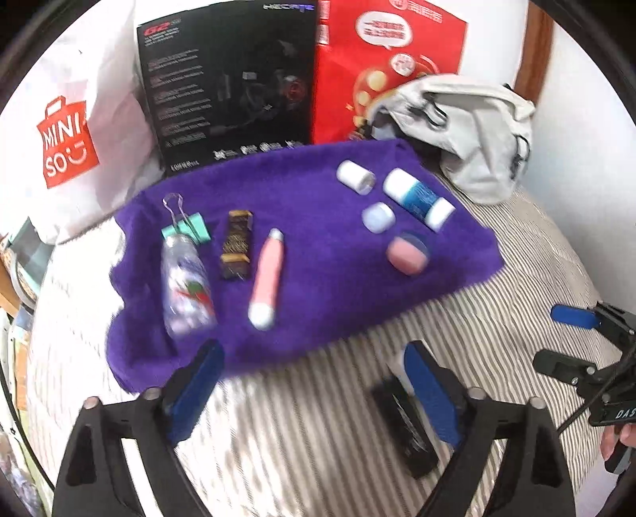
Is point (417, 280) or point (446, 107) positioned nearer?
point (417, 280)

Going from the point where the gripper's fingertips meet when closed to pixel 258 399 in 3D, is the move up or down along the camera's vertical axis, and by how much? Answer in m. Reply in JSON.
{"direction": "down", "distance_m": 0.049}

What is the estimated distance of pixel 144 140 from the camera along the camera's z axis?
21.7 cm

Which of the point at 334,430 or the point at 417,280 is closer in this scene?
the point at 334,430

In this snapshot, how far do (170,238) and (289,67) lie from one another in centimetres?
23.6

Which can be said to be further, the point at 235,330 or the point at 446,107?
the point at 446,107

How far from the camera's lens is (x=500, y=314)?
18.9cm

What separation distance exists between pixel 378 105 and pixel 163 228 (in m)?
0.301

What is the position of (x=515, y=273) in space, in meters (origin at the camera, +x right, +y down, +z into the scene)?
(0.242, -0.002, 0.221)

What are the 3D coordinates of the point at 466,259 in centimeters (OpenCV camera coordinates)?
(12.9, -1.4, 17.8)

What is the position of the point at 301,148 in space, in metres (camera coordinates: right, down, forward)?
(-0.016, -0.151, 0.261)

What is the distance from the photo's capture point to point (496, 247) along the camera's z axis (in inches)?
7.47

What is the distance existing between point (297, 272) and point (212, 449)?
15.3 cm

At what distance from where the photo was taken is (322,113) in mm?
270

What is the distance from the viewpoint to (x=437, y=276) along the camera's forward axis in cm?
16.7

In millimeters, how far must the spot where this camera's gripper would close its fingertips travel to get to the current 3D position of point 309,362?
43

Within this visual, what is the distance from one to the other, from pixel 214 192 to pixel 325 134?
17.0cm

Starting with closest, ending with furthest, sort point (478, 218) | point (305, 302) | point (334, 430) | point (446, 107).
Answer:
1. point (334, 430)
2. point (305, 302)
3. point (446, 107)
4. point (478, 218)

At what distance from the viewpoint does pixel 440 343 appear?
0.174 meters

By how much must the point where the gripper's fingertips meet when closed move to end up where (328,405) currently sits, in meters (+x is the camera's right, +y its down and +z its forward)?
(0.009, 0.052, 0.017)

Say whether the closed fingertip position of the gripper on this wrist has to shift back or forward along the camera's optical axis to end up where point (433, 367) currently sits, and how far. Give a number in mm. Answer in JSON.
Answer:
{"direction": "back", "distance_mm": 47}

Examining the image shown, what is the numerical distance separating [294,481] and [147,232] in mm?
241

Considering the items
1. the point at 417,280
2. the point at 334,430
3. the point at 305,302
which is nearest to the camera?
the point at 334,430

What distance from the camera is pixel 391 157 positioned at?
28.1cm

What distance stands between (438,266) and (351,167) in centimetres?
14.1

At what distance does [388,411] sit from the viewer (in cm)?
13.7

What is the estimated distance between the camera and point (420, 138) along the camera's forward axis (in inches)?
9.60
